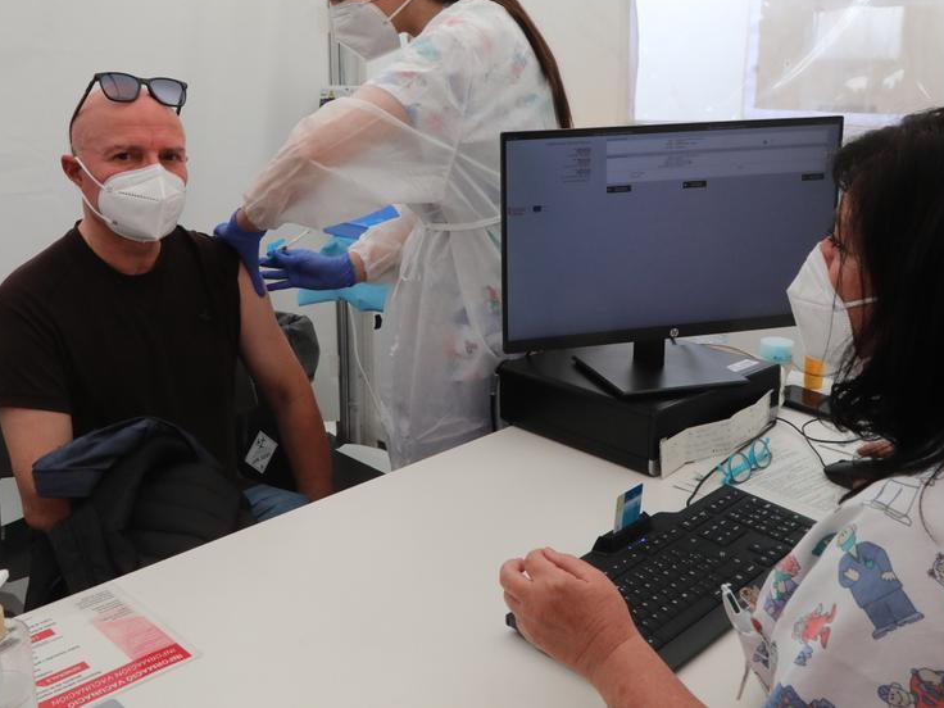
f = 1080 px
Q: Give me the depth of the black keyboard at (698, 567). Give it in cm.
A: 120 centimetres
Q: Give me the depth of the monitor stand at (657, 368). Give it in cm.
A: 160 centimetres
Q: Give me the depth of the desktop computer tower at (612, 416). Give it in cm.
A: 150 centimetres
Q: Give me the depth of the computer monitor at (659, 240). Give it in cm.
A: 153 centimetres
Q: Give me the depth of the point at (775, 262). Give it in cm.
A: 157 centimetres
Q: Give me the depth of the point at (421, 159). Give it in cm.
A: 165 centimetres
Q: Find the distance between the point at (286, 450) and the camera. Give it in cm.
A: 192 centimetres
